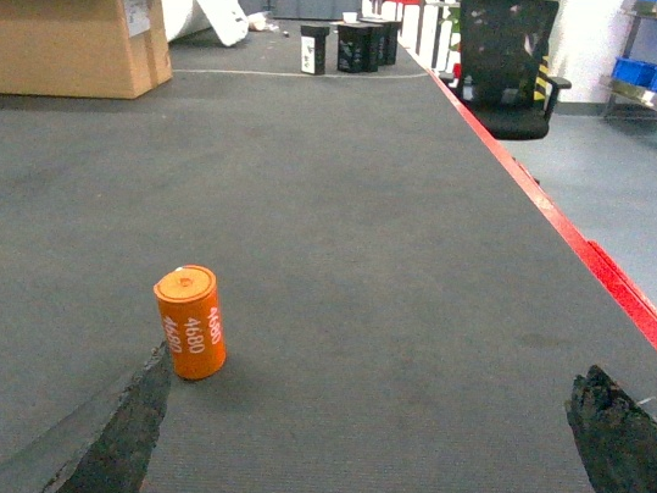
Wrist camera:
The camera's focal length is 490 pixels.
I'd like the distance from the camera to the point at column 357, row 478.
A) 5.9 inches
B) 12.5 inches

B)

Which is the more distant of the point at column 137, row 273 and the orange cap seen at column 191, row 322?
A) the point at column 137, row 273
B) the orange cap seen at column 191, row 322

A)

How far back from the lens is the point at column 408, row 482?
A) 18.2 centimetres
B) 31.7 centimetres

B)

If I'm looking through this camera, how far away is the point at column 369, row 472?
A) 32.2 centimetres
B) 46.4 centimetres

A)

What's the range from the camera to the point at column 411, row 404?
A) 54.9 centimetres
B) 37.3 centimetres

B)

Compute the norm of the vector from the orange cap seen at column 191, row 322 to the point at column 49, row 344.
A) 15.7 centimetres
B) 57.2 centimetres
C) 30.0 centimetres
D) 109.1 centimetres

A)

